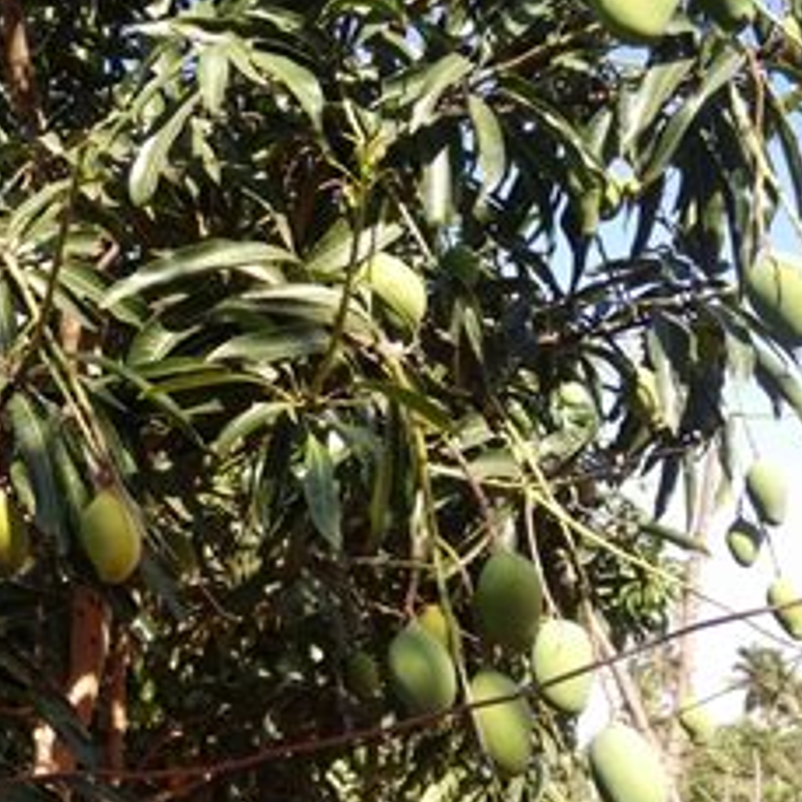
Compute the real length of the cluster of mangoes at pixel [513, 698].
0.29 metres
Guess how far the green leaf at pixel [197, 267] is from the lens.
2.65 metres
